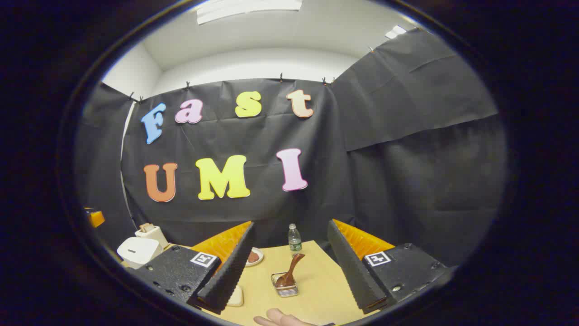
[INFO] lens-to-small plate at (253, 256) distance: 605 mm
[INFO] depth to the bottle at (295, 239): 600 mm
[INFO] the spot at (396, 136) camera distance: 618 mm
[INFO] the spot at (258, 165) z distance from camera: 909 mm
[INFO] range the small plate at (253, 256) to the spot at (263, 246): 224 mm
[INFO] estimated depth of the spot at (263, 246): 818 mm
